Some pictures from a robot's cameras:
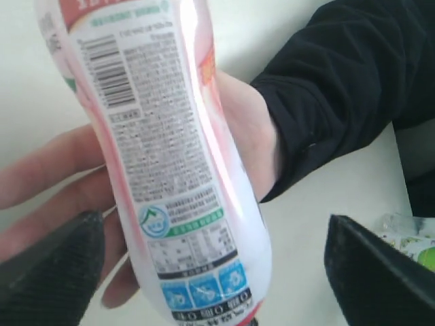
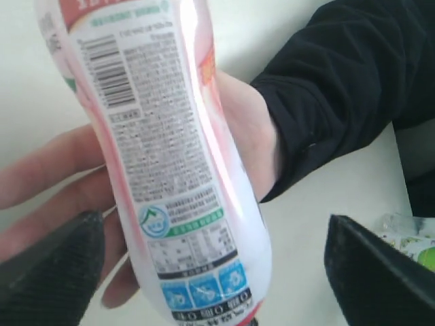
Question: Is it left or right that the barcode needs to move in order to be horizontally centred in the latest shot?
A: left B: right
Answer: B: right

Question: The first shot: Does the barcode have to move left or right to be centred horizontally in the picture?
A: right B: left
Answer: A: right

